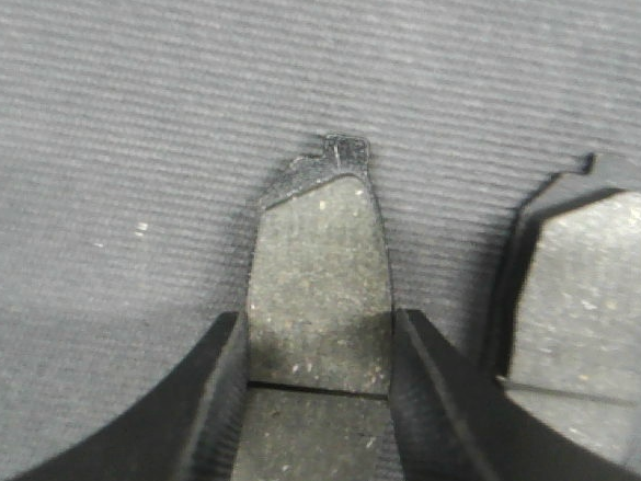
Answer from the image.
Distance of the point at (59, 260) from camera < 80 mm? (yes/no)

No.

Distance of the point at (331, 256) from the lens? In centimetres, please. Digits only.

12.0

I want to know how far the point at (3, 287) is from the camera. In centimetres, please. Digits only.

13.7

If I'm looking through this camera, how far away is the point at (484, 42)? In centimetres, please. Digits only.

13.1

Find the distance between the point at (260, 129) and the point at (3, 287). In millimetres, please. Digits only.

75

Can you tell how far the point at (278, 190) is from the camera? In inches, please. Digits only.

4.9

